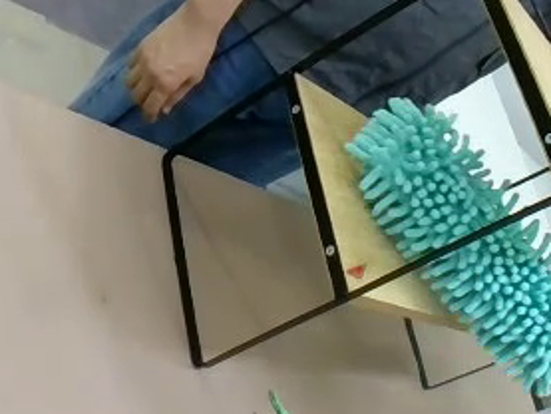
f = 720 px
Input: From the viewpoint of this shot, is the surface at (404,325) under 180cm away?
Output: Yep.
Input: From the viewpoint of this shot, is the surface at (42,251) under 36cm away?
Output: Nope.
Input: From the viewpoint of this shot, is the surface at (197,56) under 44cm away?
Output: Nope.
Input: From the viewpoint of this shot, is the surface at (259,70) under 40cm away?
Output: Nope.
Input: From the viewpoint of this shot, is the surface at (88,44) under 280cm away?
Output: Yep.
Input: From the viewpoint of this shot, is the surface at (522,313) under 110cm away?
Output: Yep.
